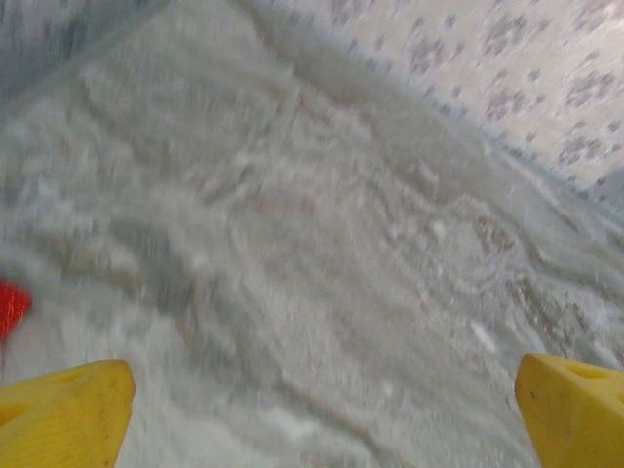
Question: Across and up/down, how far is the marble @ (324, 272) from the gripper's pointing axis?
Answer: right by 3mm, down by 98mm

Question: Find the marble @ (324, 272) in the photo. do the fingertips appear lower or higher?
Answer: lower

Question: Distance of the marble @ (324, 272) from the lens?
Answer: 326mm

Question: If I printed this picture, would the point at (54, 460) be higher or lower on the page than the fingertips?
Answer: lower

